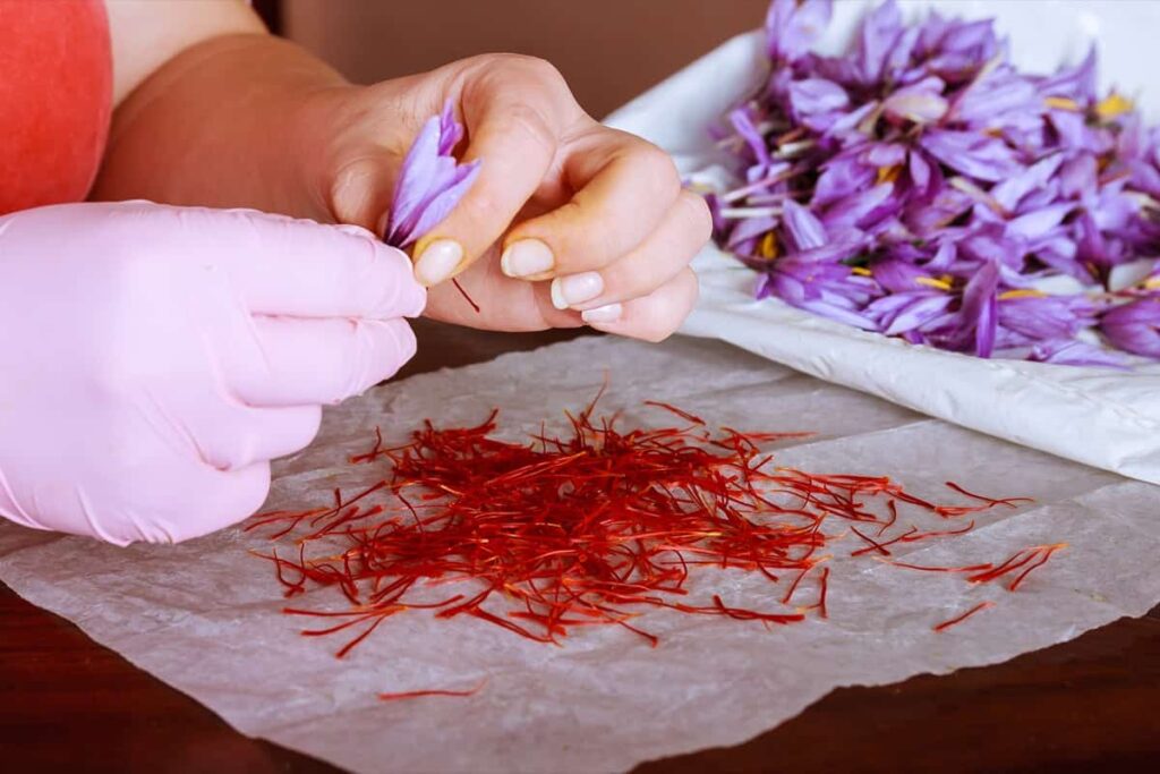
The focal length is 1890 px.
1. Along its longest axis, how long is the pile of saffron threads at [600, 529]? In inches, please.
Approximately 8.3 in
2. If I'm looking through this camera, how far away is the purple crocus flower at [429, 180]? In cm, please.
Approximately 46.4 cm
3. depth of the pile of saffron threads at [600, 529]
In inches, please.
Approximately 19.4 in
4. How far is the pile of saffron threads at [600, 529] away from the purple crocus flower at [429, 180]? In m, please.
Approximately 0.102 m
